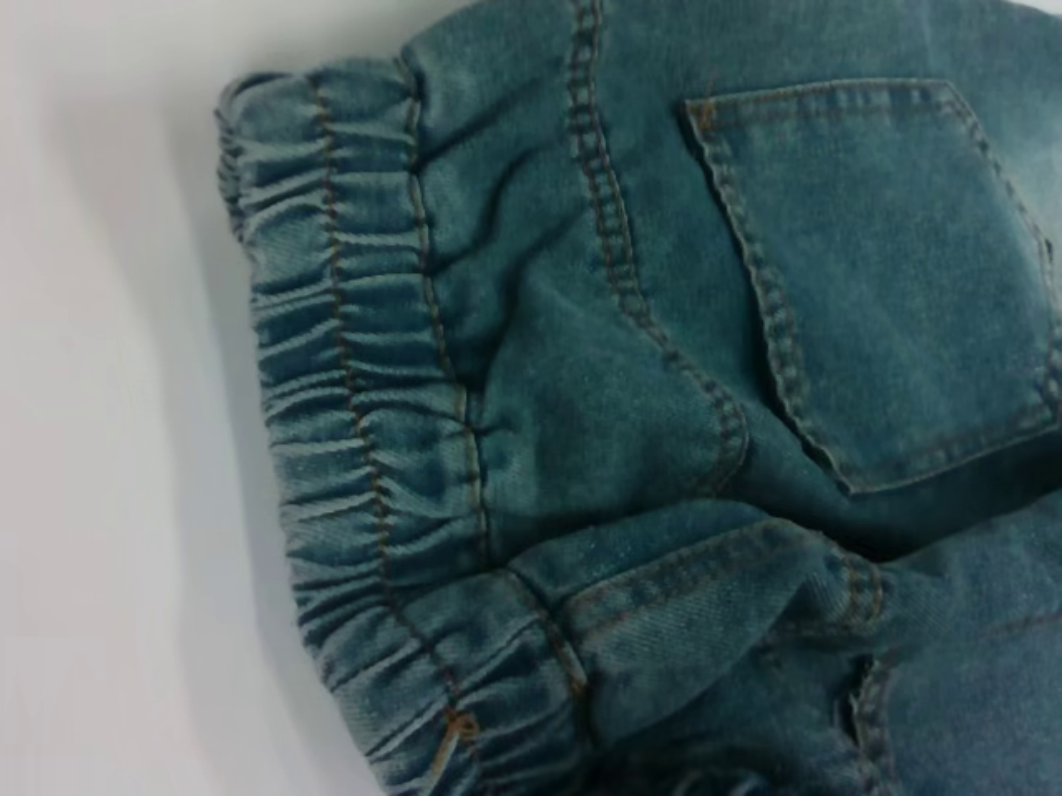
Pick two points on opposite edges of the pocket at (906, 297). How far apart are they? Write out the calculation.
True span ≈ 12.4 cm
Endpoints: (837, 81), (960, 465)
Span in the image = sqrt((960 - 837)^2 + (465 - 81)^2) = 403 px
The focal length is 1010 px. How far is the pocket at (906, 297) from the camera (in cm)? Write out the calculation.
Distance = focal length * true span / span in the image = 1010 * 12.4 / 403 = 31.1 cm
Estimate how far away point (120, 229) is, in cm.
21.2
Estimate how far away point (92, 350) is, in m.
0.204
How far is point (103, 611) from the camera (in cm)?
19.6
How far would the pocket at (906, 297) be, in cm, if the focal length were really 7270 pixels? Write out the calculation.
Distance = focal length * true span / span in the image = 7270 * 12.4 / 403 = 223.7 cm
